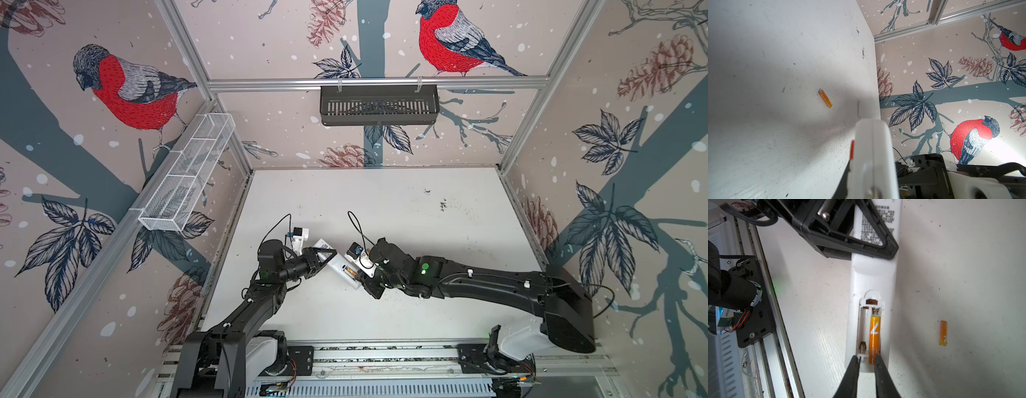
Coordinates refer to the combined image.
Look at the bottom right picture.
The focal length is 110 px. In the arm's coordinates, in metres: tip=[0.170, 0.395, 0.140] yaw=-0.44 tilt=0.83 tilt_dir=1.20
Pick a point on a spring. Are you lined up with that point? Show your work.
Spring: pixel (876, 311)
Where the gripper would land, going straight down: (867, 357)
Offset right in the image ≈ 0.010 m
Offset up in the image ≈ 0.041 m
Image right, in the arm's axes = (cos(yaw), sin(yaw)) = (cos(-0.44), sin(-0.44)) = (0.905, -0.426)
Image up, in the arm's axes = (-sin(yaw), cos(yaw)) = (0.426, 0.905)
Move = offset right × image right + offset up × image up = 0.010 × (0.905, -0.426) + 0.041 × (0.426, 0.905) = (0.027, 0.033) m
New position = tip + move = (0.170, 0.395) + (0.027, 0.033) = (0.197, 0.428) m
Distance to move = √(0.027² + 0.033²) = 0.043 m
Lined up (within 0.02 m)? 0.043 ≥ 0.02, so no
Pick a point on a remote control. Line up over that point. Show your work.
Remote control: pixel (871, 275)
Where the gripper would land, going straight down: (867, 357)
Offset right in the image ≈ 0.007 m
Offset up in the image ≈ 0.072 m
Image right, in the arm's axes = (cos(yaw), sin(yaw)) = (cos(-0.44), sin(-0.44)) = (0.905, -0.426)
Image up, in the arm's axes = (-sin(yaw), cos(yaw)) = (0.426, 0.905)
Move = offset right × image right + offset up × image up = 0.007 × (0.905, -0.426) + 0.072 × (0.426, 0.905) = (0.037, 0.062) m
New position = tip + move = (0.170, 0.395) + (0.037, 0.062) = (0.207, 0.457) m
Distance to move = √(0.037² + 0.062²) = 0.072 m
Lined up to begin with (within 0.02 m)? 0.072 ≥ 0.02, so no
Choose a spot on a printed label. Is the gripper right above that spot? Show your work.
Printed label: pixel (868, 229)
Where the gripper would land, going straight down: (867, 357)
Offset right in the image ≈ 0.006 m
Offset up in the image ≈ 0.110 m
Image right, in the arm's axes = (cos(yaw), sin(yaw)) = (cos(-0.44), sin(-0.44)) = (0.905, -0.426)
Image up, in the arm's axes = (-sin(yaw), cos(yaw)) = (0.426, 0.905)
Move = offset right × image right + offset up × image up = 0.006 × (0.905, -0.426) + 0.110 × (0.426, 0.905) = (0.052, 0.097) m
New position = tip + move = (0.170, 0.395) + (0.052, 0.097) = (0.222, 0.492) m
Distance to move = √(0.052² + 0.097²) = 0.110 m
Lined up (within 0.02 m)? 0.110 ≥ 0.02, so no
